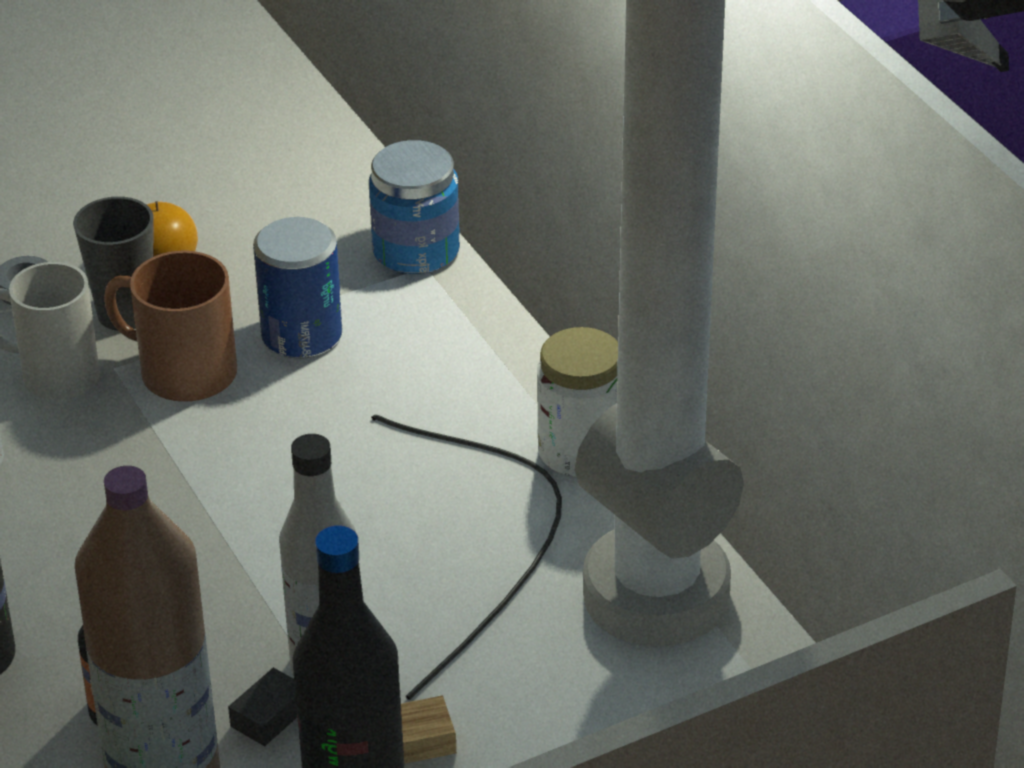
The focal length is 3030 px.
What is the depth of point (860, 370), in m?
2.741
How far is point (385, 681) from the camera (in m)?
2.155
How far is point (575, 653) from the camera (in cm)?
243.5
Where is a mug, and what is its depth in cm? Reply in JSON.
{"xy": [180, 324], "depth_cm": 262.7}
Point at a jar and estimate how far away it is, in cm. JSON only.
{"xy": [573, 391], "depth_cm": 253.4}
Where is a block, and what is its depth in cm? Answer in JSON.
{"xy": [427, 729], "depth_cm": 234.0}
